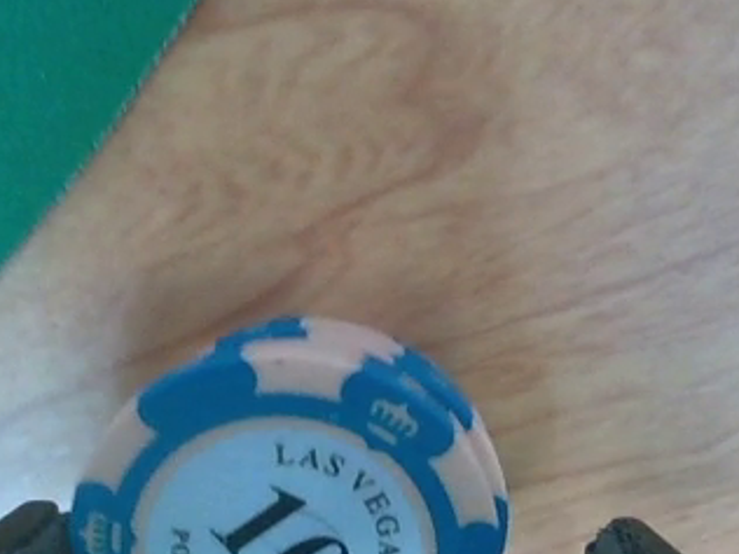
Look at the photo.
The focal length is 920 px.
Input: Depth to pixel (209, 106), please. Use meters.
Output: approximately 0.095 meters
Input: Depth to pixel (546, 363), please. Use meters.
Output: approximately 0.105 meters
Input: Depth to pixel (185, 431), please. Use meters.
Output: approximately 0.084 meters
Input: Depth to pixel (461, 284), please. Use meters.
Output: approximately 0.102 meters
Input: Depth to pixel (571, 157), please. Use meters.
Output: approximately 0.098 meters
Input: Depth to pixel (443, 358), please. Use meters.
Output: approximately 0.104 meters
